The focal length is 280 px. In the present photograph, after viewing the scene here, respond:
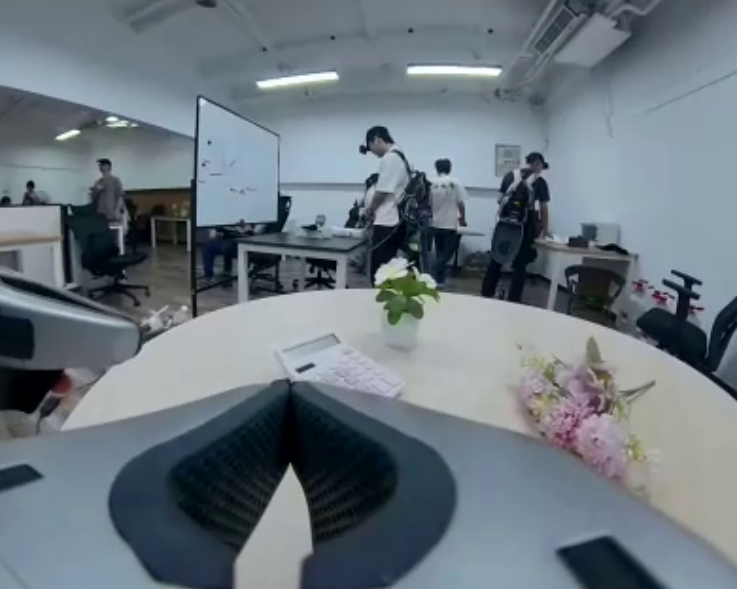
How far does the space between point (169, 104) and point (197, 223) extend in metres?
3.283

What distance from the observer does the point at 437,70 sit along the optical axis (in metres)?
3.176

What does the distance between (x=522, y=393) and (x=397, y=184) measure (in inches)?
78.09

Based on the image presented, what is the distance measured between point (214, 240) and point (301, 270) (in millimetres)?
1115

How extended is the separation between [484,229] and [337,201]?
2.666m

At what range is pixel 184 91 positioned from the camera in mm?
3141

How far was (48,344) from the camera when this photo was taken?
0.254 ft

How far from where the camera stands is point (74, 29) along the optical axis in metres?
1.185

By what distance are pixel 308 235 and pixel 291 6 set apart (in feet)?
9.974

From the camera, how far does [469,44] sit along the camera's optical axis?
3.204 m

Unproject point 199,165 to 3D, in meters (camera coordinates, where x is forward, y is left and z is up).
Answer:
(1.495, 1.073, 0.829)

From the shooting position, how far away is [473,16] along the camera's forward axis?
2647 mm

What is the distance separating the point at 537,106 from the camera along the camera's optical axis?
4429 mm

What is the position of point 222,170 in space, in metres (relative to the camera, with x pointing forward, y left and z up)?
(1.733, 1.032, 0.885)

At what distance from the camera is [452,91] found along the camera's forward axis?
174.38 inches

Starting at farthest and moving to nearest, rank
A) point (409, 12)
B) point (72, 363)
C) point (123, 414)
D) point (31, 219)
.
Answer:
1. point (409, 12)
2. point (31, 219)
3. point (123, 414)
4. point (72, 363)

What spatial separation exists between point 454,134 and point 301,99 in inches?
115.22

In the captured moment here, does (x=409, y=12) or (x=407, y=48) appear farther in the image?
(x=407, y=48)

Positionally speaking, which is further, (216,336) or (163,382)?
(216,336)

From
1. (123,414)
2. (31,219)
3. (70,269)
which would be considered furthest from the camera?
(70,269)

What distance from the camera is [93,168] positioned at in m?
3.899

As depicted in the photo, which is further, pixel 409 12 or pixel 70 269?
pixel 409 12

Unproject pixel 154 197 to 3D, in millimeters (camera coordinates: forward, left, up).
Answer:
(4522, 4353, 1912)
